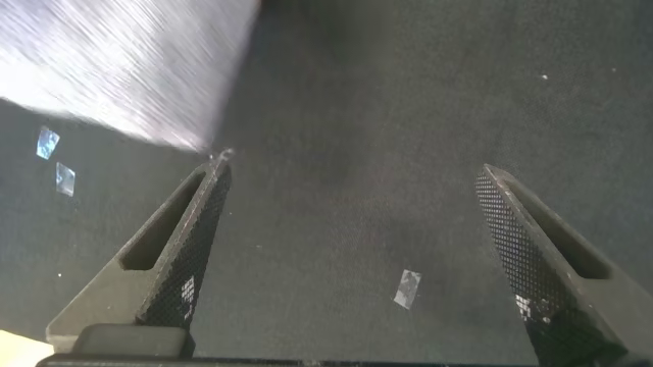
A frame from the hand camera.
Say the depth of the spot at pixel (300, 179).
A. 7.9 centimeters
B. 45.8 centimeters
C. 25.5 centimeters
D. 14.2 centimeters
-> C. 25.5 centimeters
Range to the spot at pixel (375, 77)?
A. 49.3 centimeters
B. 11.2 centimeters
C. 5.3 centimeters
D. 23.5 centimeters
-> D. 23.5 centimeters
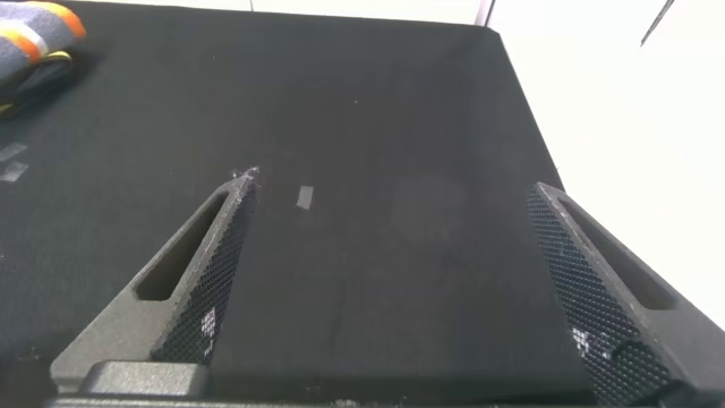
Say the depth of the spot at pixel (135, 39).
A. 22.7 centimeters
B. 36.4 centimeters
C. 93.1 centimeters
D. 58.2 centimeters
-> D. 58.2 centimeters
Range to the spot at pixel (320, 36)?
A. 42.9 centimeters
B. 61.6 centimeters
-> B. 61.6 centimeters
